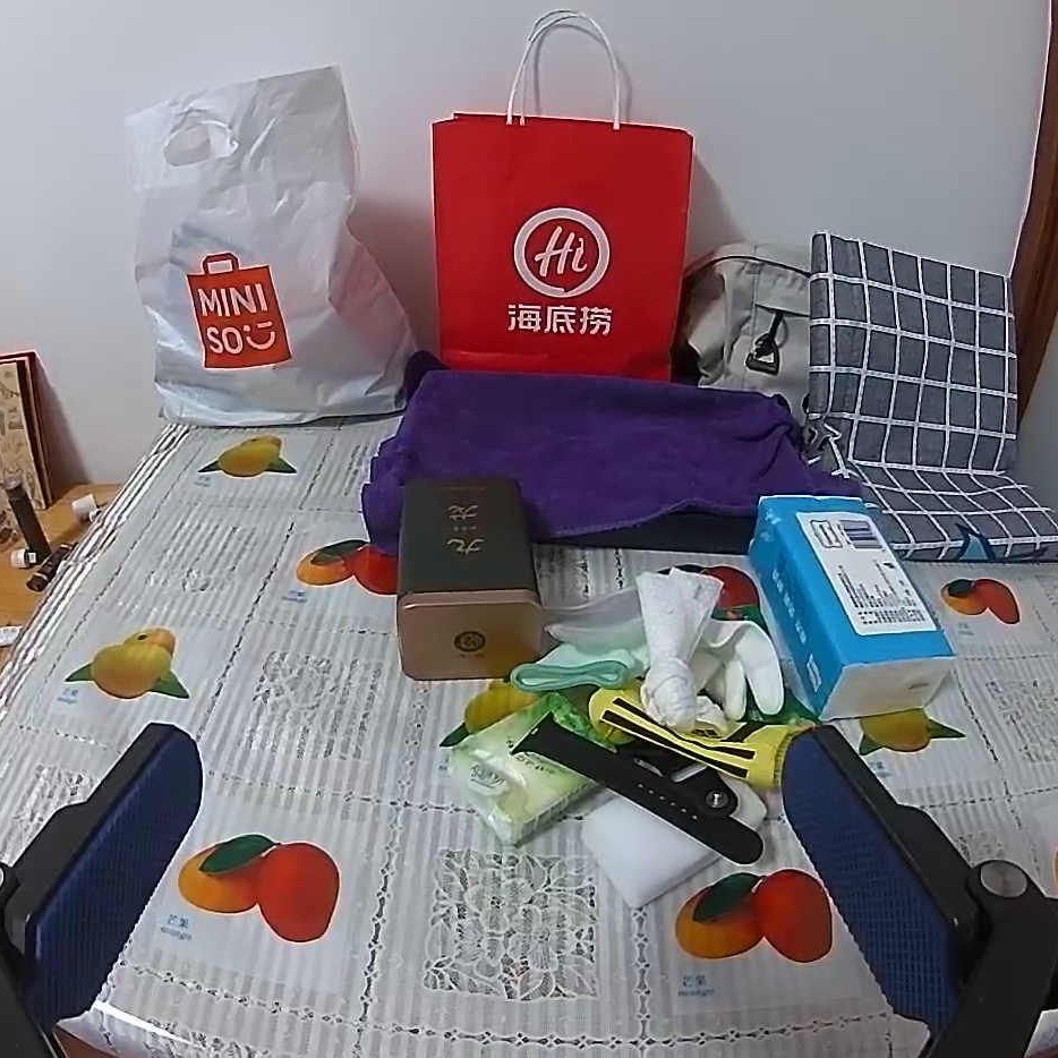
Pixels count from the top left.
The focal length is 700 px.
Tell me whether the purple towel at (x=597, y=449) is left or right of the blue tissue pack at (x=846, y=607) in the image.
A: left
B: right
A
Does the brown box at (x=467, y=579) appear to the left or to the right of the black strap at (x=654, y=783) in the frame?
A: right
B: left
B
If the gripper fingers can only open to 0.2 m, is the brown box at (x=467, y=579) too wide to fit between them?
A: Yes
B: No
B
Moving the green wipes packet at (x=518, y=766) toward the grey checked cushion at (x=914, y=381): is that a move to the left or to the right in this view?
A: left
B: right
B
